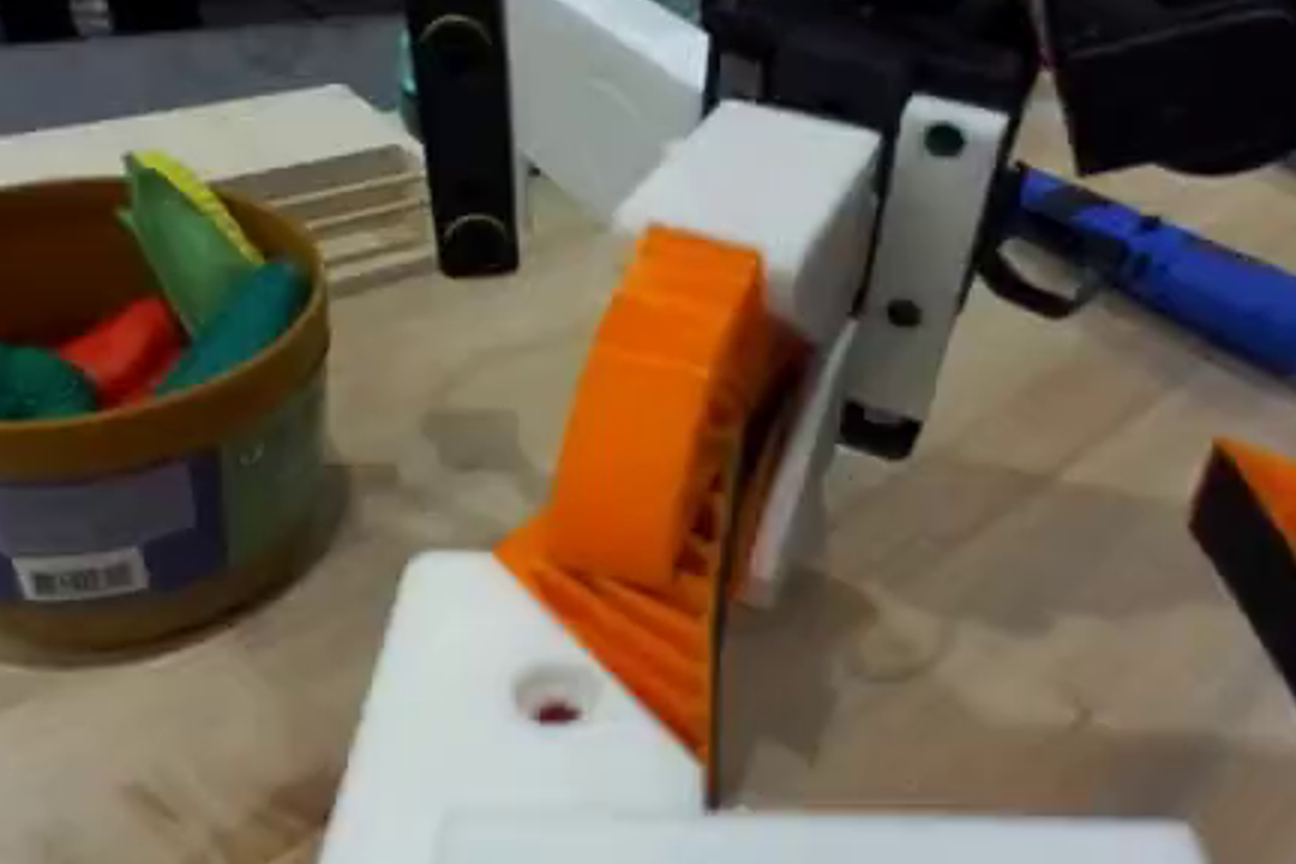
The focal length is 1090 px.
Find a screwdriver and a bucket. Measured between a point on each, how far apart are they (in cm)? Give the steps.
Screwdriver: at (1258, 310), depth ≈ 53.7 cm
Bucket: at (97, 526), depth ≈ 29.3 cm
Difference across the image ≈ 44.4 cm
Depth difference = 53.7 - 29.3 = 24.4 cm
Straight-line distance = sqrt(difference across the image^2 + depth difference^2) = sqrt(44.4^2 + 24.4^2) = 50.7 cm
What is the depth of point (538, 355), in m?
0.487
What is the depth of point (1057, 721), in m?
0.362
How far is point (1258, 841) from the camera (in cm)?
33.6
